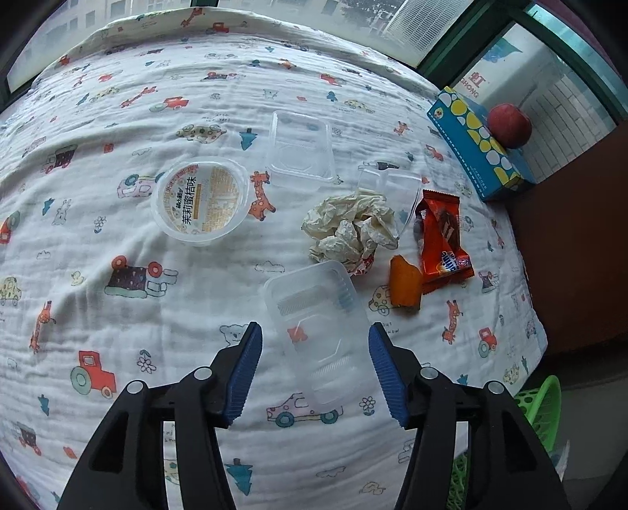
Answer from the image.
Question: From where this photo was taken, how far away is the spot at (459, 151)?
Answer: 34.6 cm.

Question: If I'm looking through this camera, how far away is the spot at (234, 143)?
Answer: 20.3 cm.

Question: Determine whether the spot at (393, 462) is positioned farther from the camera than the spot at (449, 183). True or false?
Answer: False.

